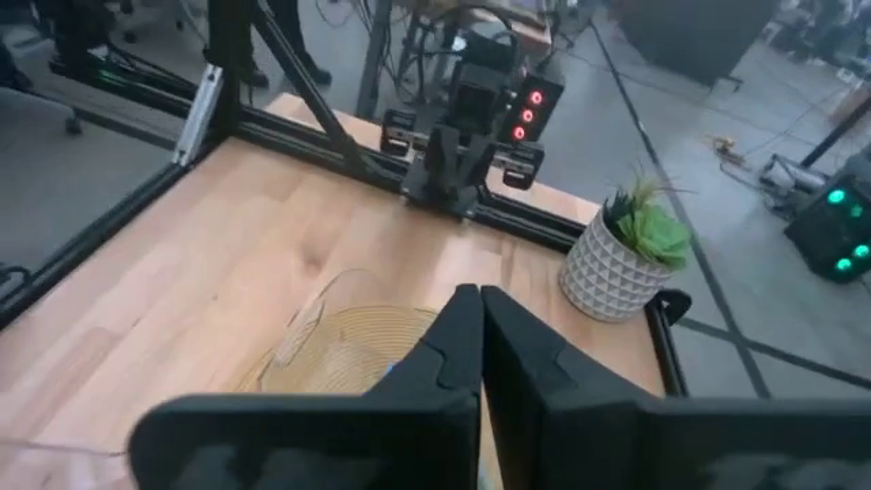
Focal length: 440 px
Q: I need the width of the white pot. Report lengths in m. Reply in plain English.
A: In reality, the white pot is 0.124 metres wide.
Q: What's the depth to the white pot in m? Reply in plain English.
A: The distance from the camera to the white pot is 0.592 metres.
